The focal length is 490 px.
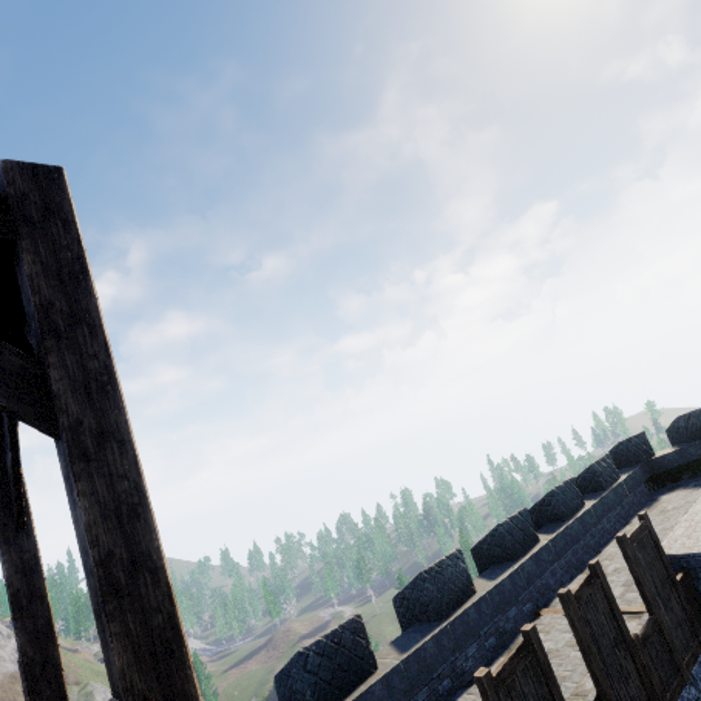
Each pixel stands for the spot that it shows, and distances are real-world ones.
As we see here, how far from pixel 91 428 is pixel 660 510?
16975 millimetres

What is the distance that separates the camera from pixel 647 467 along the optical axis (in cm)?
1740

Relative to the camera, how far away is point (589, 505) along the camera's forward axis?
14161 millimetres

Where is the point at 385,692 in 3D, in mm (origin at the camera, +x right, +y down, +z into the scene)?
(589, 5666, 8036)

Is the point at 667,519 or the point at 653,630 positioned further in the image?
the point at 667,519

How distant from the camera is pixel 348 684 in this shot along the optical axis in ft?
26.3

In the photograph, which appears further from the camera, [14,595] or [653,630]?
[653,630]

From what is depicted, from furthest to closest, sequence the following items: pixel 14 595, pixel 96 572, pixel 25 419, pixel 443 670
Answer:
pixel 443 670
pixel 14 595
pixel 25 419
pixel 96 572

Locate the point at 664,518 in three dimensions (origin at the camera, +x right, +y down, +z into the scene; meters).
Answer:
(9.18, 4.92, 13.94)

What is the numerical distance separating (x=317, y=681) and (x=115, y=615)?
670cm

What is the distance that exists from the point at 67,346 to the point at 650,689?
26.7 ft

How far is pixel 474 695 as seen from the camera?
8.50m

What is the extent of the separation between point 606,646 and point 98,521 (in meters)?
6.72

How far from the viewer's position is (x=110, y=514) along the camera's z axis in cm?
256

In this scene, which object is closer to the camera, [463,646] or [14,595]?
[14,595]

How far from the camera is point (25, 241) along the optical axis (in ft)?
9.39

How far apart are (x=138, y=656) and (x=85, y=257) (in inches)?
86.6

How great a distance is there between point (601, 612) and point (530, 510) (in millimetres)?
8006

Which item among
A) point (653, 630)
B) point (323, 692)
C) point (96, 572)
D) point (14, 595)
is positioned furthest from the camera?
point (323, 692)

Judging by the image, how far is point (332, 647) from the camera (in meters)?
8.11

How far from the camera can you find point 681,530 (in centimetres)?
957

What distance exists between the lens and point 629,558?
7435mm

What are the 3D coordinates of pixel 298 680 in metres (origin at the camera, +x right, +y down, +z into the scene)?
(-0.81, 5.31, 7.87)
